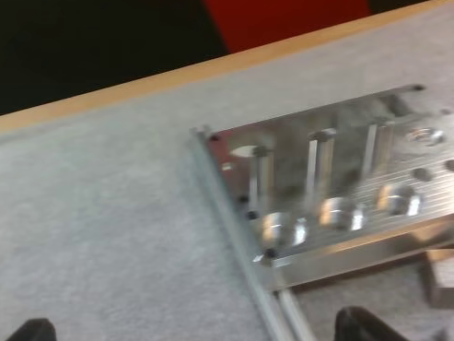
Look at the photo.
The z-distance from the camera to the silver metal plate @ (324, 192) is 19.6 in.
